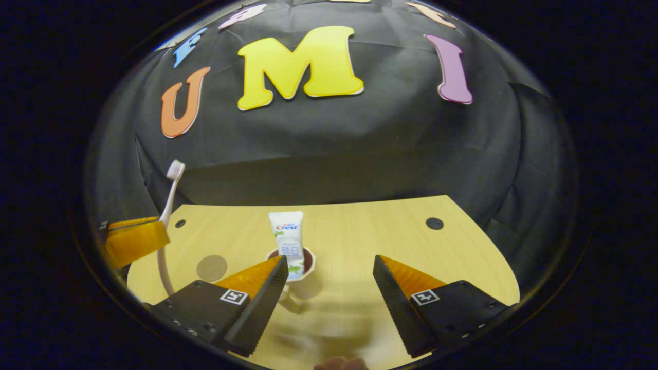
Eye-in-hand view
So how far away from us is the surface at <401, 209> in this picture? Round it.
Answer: Around 46 cm.
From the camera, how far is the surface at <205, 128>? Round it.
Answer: Around 41 cm.
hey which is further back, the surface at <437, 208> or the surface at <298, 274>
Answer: The surface at <437, 208>.
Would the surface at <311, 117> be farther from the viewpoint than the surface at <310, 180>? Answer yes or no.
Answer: No.
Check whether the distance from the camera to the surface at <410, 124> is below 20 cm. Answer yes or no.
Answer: No.
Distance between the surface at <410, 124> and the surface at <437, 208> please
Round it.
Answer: Around 29 cm.
